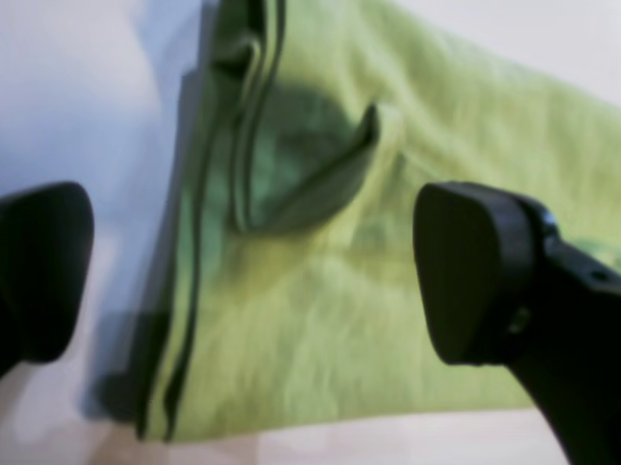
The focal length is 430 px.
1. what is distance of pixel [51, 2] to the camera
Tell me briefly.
Somewhere near 0.114 m.
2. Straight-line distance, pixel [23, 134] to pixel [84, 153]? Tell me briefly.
Approximately 0.017 m.
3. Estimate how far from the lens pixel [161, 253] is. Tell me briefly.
Looks like 0.134 m.
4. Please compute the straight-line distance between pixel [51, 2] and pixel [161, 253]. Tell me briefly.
Best guess: 0.080 m.
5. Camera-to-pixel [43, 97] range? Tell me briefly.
Looks like 0.115 m.
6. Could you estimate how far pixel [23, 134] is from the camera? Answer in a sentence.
Pixel [23, 134] sits about 0.113 m away.
